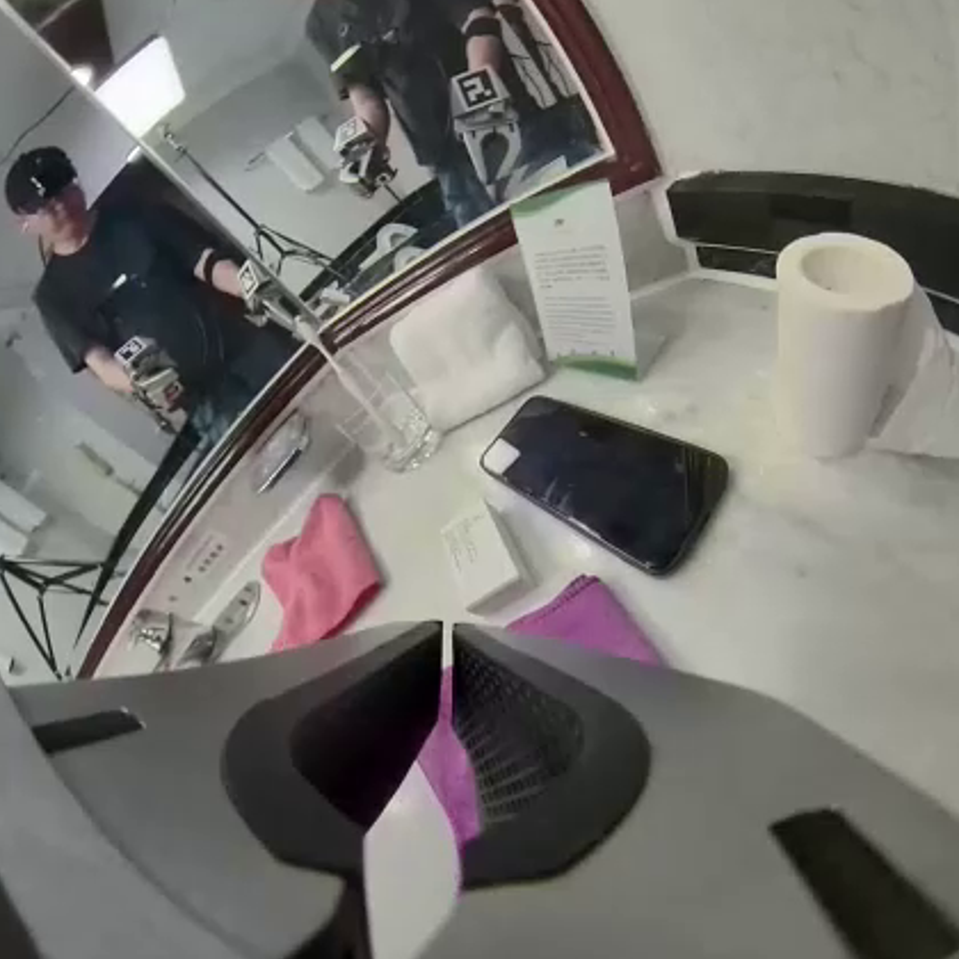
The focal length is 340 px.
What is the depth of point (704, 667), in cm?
12.6
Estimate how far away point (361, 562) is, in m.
0.295
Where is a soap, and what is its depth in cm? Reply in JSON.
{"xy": [478, 558], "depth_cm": 21.5}
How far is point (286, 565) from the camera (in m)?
0.346
